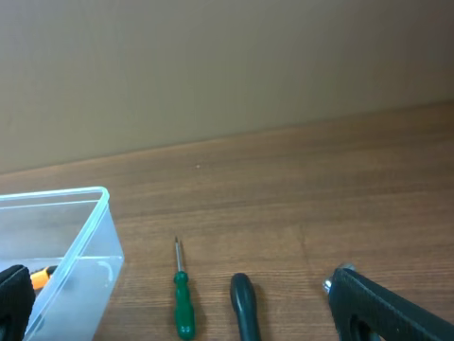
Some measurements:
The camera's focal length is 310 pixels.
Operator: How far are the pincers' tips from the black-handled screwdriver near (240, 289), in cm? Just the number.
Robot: 21.2
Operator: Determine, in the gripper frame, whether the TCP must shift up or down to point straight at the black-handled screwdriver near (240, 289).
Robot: down
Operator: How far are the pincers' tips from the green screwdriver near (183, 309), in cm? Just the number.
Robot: 21.0
